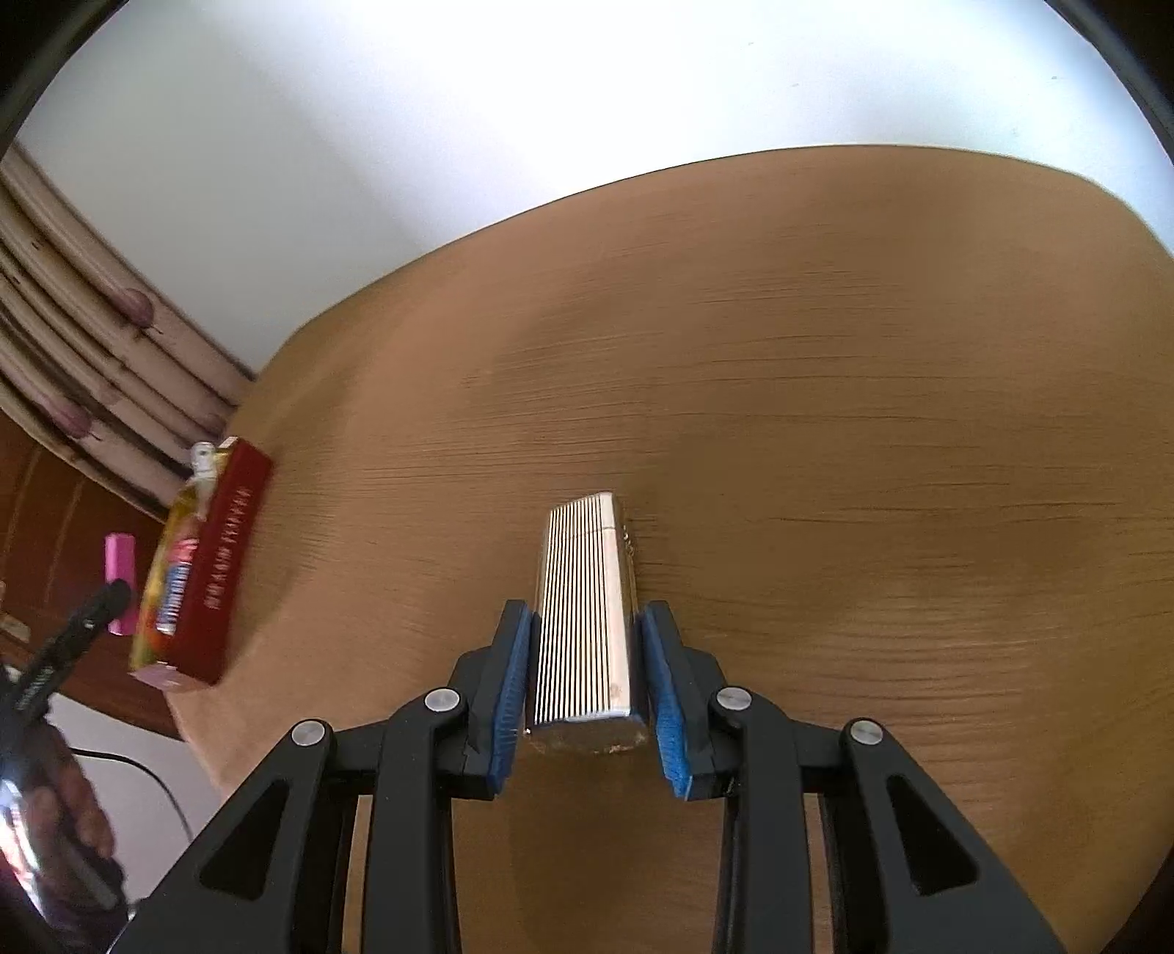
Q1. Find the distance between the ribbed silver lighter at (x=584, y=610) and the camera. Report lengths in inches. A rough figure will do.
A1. 5 inches.

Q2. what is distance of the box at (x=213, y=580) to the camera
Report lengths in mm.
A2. 267 millimetres.

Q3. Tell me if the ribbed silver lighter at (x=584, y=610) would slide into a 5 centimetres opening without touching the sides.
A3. Yep.

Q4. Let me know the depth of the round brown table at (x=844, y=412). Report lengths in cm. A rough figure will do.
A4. 14 centimetres.

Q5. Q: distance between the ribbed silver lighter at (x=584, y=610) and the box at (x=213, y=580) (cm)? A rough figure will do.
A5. 34 centimetres.

